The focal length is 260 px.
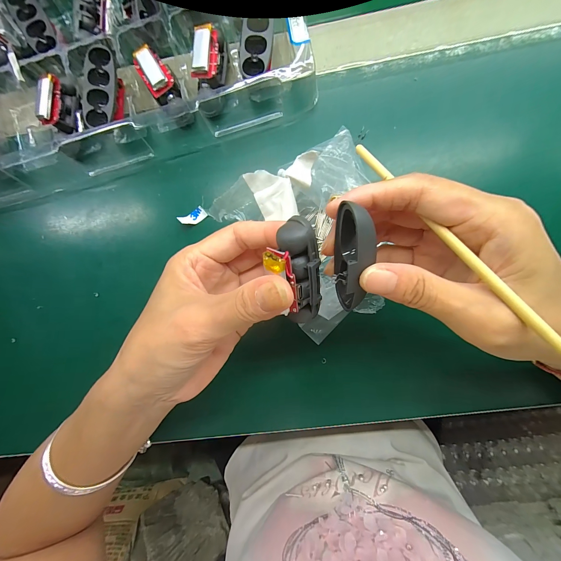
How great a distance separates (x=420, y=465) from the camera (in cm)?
30.9

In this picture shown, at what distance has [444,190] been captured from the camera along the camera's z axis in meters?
0.118

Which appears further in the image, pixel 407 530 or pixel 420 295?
pixel 407 530

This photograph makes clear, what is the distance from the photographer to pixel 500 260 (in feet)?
0.382

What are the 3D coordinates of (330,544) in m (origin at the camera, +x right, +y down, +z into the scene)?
(0.038, 0.199, 0.196)

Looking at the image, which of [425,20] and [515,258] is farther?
[425,20]

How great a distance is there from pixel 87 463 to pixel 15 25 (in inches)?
13.69

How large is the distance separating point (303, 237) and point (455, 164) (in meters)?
0.174

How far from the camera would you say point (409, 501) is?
213 millimetres

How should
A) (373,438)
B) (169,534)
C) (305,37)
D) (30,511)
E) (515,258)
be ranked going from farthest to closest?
(169,534) → (373,438) → (30,511) → (305,37) → (515,258)

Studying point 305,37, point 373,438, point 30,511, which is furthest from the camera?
point 373,438

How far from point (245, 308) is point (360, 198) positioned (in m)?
0.078

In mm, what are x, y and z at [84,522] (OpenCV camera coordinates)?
(-167, 206, 221)

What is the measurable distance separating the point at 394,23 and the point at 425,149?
104 mm

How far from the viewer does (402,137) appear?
0.217 metres

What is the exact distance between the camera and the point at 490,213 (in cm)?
11.2

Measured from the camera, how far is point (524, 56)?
20.9 cm

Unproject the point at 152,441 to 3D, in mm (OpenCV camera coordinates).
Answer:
(-114, 144, 232)

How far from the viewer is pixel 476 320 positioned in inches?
4.46

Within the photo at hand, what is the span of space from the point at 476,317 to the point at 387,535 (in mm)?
196

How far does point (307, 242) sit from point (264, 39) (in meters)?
0.175

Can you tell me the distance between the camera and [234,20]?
0.638ft
